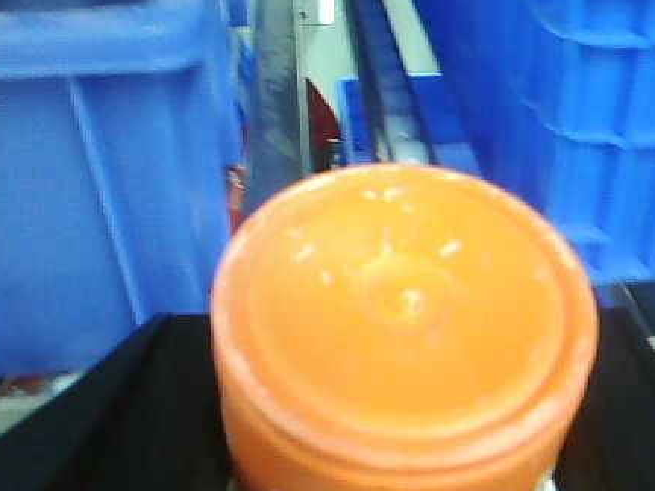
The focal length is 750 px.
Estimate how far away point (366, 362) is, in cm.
8.0
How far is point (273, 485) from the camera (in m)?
0.081
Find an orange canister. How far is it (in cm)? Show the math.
Location: (404, 318)
Opposite edges: (214, 353), (593, 353)
Apparent size = 593 - 214 = 379 px
True size ≈ 4.2 cm
Depth = focal length · true size / apparent size = 750 · 4.2 / 379 = 8.3 cm
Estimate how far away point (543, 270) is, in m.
0.091
